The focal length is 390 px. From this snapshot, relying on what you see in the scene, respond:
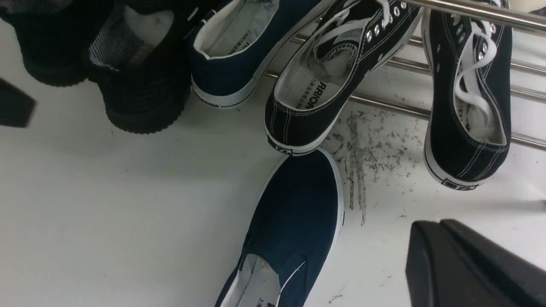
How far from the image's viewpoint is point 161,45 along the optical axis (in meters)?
0.365

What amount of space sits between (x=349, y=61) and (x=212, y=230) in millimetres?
247

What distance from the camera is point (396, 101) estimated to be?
0.525m

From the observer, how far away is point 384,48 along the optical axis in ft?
1.337

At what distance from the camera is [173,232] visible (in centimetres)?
46.0

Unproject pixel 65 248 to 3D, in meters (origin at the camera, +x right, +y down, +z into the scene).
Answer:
(-0.255, 0.104, 0.458)

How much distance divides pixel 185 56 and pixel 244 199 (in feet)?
0.597

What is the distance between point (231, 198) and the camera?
475 millimetres

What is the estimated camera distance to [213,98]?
408 millimetres

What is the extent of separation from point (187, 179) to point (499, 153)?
34.3 centimetres

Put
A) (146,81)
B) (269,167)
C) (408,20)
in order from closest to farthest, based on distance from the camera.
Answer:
(146,81), (408,20), (269,167)

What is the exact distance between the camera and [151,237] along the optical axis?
45.8 centimetres

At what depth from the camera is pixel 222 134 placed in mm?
513

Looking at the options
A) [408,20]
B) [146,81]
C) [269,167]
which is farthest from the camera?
[269,167]

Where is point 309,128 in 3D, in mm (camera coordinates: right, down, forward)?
(26, -29, 357)

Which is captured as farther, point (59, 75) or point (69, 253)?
point (69, 253)

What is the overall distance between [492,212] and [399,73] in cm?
21.9

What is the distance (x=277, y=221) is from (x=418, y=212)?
19.0cm

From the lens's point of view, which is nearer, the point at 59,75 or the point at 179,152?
the point at 59,75

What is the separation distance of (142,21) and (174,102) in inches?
3.21

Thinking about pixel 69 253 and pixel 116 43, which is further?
pixel 69 253

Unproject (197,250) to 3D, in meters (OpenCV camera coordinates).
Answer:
(-0.098, 0.105, 0.450)

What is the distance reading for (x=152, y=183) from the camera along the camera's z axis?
1.596 feet
